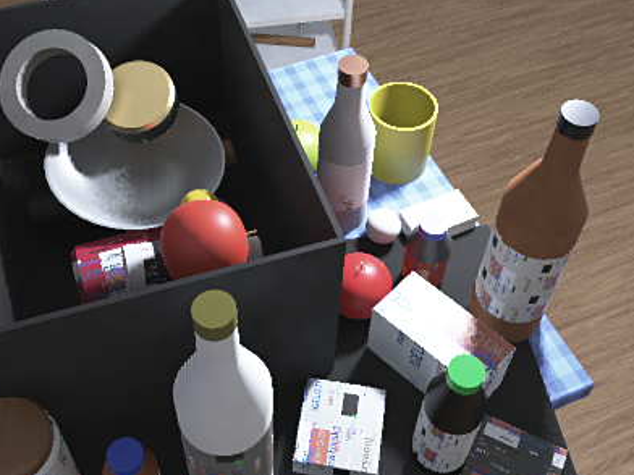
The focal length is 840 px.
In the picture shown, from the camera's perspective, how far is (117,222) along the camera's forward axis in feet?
2.77

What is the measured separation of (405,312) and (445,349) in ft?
0.17

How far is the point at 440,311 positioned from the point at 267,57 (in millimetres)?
1367

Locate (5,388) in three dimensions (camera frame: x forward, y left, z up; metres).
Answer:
(0.697, 0.258, -0.125)

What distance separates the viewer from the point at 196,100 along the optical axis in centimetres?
106.0

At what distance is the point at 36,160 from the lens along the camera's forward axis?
3.368ft

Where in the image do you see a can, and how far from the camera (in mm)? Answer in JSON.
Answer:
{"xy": [141, 102], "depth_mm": 868}

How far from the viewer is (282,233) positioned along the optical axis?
3.042 feet

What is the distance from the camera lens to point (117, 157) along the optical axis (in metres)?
0.91

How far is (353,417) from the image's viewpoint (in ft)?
2.67

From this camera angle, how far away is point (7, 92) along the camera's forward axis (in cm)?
84.6

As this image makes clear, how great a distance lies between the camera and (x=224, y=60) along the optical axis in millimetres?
1008

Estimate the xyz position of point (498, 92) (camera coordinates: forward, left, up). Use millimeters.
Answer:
(2288, -493, 393)

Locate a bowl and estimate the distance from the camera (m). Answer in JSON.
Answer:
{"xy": [136, 172], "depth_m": 0.898}

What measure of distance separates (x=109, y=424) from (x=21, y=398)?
132 millimetres

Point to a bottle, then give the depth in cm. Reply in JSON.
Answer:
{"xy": [346, 146], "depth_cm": 86.8}
